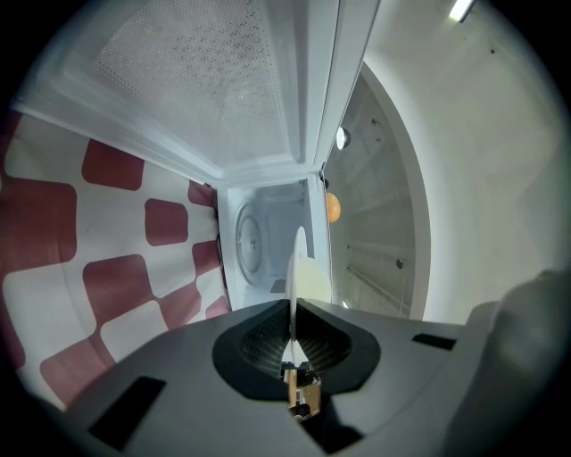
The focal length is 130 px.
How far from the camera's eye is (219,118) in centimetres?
11.0

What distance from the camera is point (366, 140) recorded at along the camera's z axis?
3.136 m

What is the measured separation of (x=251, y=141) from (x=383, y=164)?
3.988 m

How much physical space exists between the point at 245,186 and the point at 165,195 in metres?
0.158

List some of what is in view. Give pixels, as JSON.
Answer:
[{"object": "plate", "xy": [308, 277]}]

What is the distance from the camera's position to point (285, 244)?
538 millimetres

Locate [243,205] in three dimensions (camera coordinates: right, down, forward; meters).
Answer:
(-0.117, -0.071, 0.350)

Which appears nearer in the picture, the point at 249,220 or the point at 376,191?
the point at 249,220

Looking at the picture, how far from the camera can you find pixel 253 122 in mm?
126

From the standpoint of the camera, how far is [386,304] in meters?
3.114

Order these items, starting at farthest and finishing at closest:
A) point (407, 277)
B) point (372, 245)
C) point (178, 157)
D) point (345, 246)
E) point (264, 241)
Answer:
point (345, 246), point (372, 245), point (407, 277), point (264, 241), point (178, 157)

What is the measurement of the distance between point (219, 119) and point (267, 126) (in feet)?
0.180

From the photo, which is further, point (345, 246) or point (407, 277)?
point (345, 246)

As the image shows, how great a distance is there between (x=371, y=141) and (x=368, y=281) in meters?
4.503

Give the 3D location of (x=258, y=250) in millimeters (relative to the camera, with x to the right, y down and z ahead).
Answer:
(-99, 65, 464)

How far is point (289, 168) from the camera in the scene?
23.4cm

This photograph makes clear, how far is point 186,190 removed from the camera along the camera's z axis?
0.694 feet

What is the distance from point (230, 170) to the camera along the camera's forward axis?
22.8 centimetres
